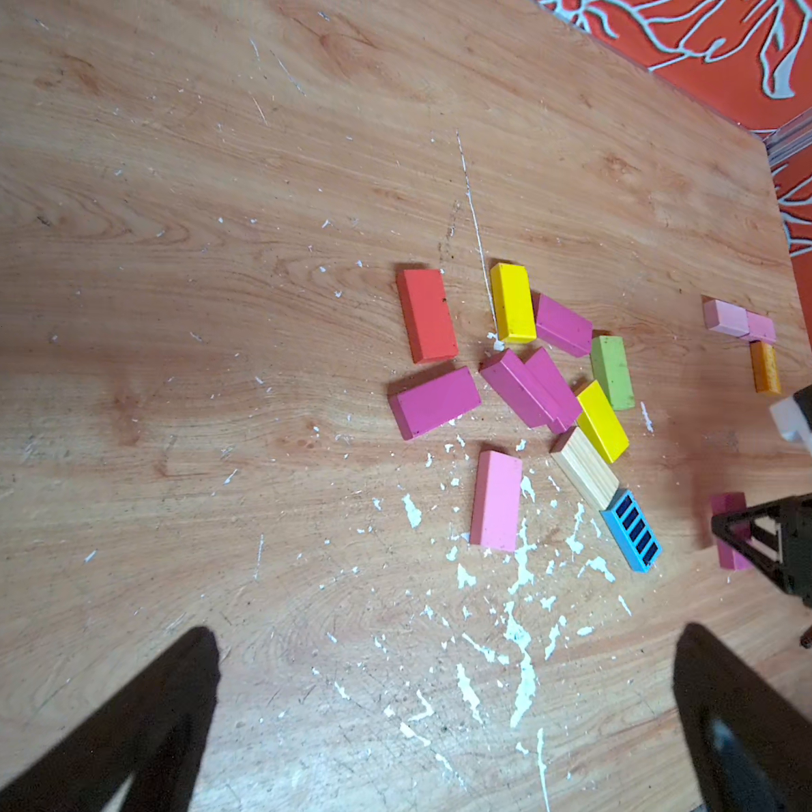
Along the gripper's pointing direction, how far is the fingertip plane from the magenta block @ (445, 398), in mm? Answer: 208 millimeters
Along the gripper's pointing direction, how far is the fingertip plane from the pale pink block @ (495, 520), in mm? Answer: 174 millimeters
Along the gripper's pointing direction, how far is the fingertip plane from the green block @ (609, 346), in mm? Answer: 309 millimeters
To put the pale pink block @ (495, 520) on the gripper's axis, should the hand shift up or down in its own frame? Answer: down
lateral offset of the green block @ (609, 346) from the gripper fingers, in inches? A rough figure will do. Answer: right 6 inches
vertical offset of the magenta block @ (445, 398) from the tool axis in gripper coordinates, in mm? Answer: down 55 millimeters
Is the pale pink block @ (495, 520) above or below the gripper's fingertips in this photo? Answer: above
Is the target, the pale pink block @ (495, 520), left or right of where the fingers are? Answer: right
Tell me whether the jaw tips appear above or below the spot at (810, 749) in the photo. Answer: above
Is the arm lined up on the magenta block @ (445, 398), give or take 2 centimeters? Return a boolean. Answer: false
